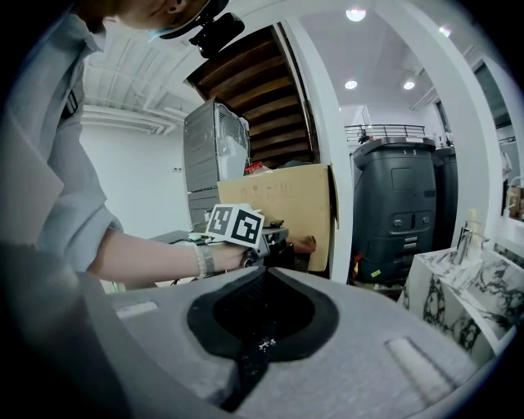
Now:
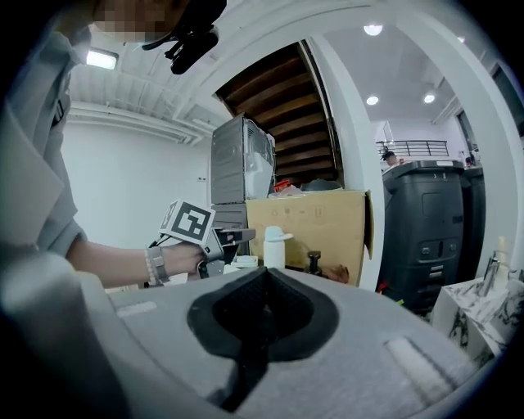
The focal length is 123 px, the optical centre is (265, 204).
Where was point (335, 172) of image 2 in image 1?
[311, 154]
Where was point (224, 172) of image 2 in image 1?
[197, 158]
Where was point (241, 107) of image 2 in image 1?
[214, 92]
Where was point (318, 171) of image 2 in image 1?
[295, 154]
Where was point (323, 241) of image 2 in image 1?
[290, 214]
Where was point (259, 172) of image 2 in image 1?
[232, 156]
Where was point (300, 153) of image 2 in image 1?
[275, 136]
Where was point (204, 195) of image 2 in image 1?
[181, 185]
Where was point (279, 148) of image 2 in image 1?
[254, 132]
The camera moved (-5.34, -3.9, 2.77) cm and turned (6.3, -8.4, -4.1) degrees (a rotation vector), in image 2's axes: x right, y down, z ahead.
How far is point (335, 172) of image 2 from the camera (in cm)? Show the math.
Same point in image 1: (311, 154)
Lens distortion: too large to triangulate
Depth by eye ≈ 212.6 cm
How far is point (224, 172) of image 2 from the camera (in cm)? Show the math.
Same point in image 1: (197, 158)
Lens distortion: too large to triangulate
Depth by eye ≈ 111.5 cm
